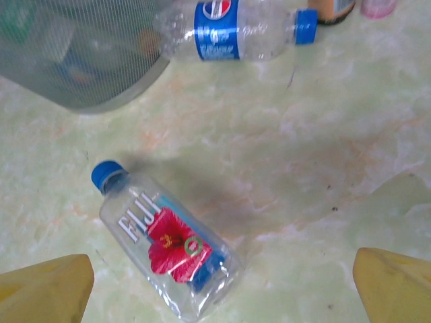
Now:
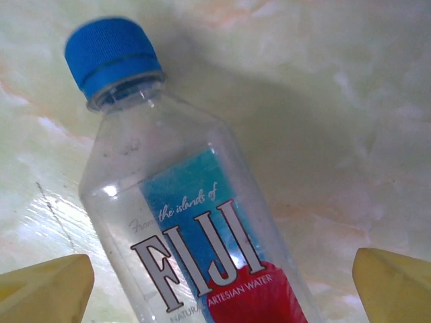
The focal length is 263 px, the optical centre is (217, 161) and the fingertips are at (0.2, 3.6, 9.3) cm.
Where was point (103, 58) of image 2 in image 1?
[101, 173]
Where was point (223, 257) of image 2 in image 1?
[148, 213]
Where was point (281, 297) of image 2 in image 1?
[171, 217]
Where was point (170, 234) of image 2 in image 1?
[128, 212]
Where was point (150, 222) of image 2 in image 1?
[120, 211]
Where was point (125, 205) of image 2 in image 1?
[111, 210]
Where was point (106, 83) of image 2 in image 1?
[103, 180]
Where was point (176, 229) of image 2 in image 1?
[129, 209]
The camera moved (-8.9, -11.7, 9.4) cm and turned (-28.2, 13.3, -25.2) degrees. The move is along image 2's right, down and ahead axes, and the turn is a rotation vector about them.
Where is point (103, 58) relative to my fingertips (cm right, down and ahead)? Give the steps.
In image 1: (101, 173)
Lens distortion: small
Without the rotation = (101, 173) rotated by (28.2, -13.3, 25.2) degrees = (31, -61)
Shift in y = -61 − 58 = -119 px
Pixels from centre = -61 − 161 = -222 px
Depth = (focal length × move down − pixels from centre × move ahead) ÷ shift = (263 × (-11.7) − (-222) × 9.4) ÷ (-119) = (-3077.1 − (-2086.8)) ÷ (-119) = -990.3 ÷ (-119) = 8.3 cm
Right of the camera = (x − centre x) × depth ÷ focal length = (103 − 217) × 8.3 ÷ 263 = -3.6 cm
Down from the camera = (y − centre y) × depth ÷ focal length = (58 − 161) × 8.3 ÷ 263 = -3.3 cm
Offset = (right, down, depth) − fingertips = (-3.6, -3.3, 8.3) − (0.2, 3.6, 9.3) = (-3.8, -6.9, -1.0) cm
Is that point where the fingertips would close? no
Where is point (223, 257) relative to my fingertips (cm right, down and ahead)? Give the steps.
In image 1: (148, 213)
Lens distortion: small
Without the rotation = (148, 213) rotated by (28.2, -13.3, 25.2) degrees = (84, 26)
Shift in y = 26 − 257 = -231 px
Pixels from centre = 26 − 161 = -135 px
Depth = (focal length × move down − pixels from centre × move ahead) ÷ shift = (263 × (-11.7) − (-135) × 9.4) ÷ (-231) = (-3077.1 − (-1269)) ÷ (-231) = -1808.1 ÷ (-231) = 7.8 cm
Right of the camera = (x − centre x) × depth ÷ focal length = (223 − 217) × 7.8 ÷ 263 = 0.2 cm
Down from the camera = (y − centre y) × depth ÷ focal length = (257 − 161) × 7.8 ÷ 263 = 2.8 cm
Offset = (right, down, depth) − fingertips = (0.2, 2.8, 7.8) − (0.2, 3.6, 9.3) = (0.0, -0.8, -1.5) cm
Is that point where the fingertips would close? maybe
